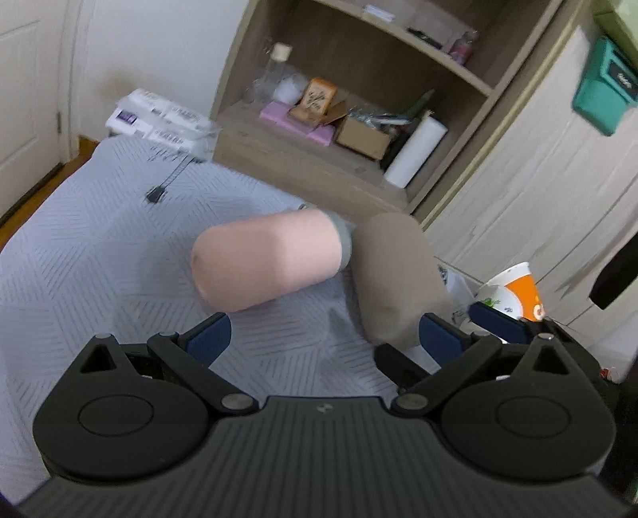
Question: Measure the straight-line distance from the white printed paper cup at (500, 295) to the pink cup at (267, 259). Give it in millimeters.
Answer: 252

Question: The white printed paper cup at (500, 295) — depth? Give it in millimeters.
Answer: 282

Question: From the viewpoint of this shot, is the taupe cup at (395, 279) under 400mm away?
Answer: Yes

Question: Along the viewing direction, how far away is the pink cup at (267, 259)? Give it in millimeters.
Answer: 193

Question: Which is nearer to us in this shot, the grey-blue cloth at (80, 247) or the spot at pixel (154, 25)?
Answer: grey-blue cloth at (80, 247)

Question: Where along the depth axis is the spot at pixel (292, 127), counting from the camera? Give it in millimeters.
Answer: 623

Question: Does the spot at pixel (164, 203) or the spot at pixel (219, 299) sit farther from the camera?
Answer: spot at pixel (164, 203)

